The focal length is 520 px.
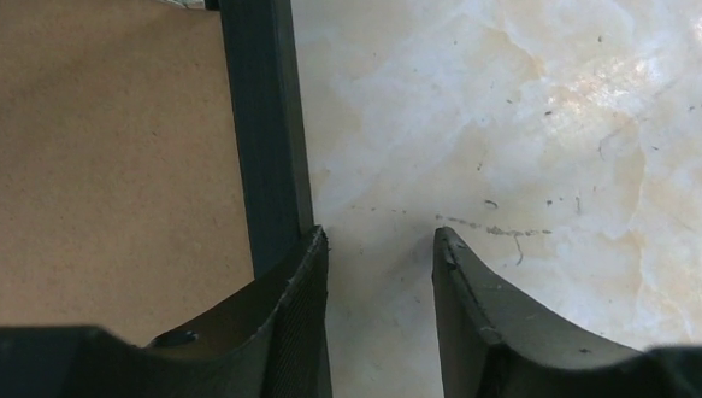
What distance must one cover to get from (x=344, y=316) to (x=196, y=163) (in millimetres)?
64

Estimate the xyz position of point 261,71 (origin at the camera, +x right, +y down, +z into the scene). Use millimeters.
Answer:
(-24, -35, 142)

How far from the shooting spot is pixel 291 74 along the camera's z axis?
14.6 cm

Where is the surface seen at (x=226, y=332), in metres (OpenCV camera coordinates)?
(-0.018, 0.020, 0.079)

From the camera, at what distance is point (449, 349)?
0.104 m

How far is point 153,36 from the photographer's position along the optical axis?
0.486 feet

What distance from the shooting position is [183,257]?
0.163m

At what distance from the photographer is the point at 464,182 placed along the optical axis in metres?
0.146

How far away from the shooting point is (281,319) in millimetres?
86

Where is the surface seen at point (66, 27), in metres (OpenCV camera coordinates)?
(-0.082, -0.050, 0.152)

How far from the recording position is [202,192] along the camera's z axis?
15.6 centimetres

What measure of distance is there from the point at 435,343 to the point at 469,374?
8.1cm

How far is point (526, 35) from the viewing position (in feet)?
0.439

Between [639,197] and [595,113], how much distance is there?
0.026 m

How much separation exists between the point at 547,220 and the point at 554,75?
40mm

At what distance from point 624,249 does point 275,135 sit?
0.102 m

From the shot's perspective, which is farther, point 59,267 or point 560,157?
point 59,267

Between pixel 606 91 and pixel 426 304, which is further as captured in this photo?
pixel 426 304

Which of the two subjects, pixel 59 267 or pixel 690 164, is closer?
pixel 690 164

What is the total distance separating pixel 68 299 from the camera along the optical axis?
175 millimetres

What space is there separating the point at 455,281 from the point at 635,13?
0.086m
